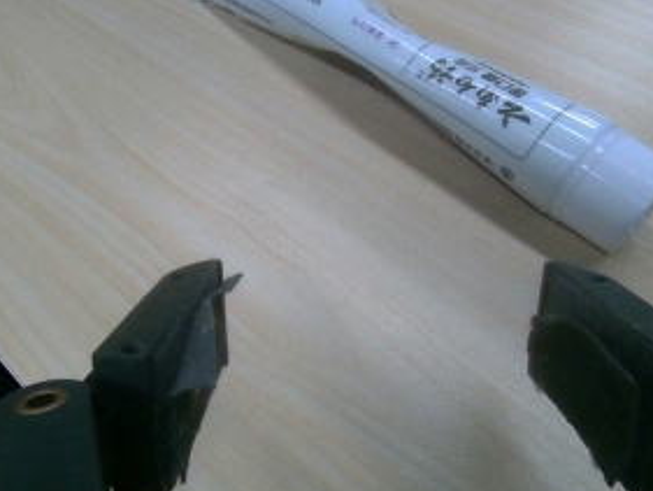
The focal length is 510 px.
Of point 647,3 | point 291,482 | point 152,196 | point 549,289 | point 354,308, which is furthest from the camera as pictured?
point 647,3

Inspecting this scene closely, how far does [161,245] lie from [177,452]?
0.335 ft

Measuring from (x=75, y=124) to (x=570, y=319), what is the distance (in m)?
0.185

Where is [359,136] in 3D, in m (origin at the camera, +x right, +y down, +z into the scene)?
(0.012, -0.038, 0.178)

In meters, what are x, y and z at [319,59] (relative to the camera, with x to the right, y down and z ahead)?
(-0.003, -0.073, 0.200)

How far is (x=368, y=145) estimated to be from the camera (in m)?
0.176

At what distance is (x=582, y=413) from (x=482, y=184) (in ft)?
0.311

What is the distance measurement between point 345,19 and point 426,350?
107 mm

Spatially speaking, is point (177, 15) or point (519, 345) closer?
point (519, 345)

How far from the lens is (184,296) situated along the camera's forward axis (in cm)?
8.1

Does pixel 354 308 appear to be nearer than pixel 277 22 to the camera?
Yes

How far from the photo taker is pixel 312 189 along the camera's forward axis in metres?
0.169

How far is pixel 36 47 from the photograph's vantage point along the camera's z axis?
219mm

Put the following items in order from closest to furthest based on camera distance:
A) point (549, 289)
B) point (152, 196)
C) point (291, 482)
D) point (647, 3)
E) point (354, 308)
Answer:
point (549, 289), point (291, 482), point (354, 308), point (152, 196), point (647, 3)

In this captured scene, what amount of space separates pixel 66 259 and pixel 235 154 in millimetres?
66

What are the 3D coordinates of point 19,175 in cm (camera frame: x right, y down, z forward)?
(-11.1, -2.5, 18.4)

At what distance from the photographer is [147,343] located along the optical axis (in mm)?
67

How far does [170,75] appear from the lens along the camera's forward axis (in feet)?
0.666

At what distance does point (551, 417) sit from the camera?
127 mm

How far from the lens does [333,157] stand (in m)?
0.175

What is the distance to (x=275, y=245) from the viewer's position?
16.0cm

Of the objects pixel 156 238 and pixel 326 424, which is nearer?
pixel 326 424
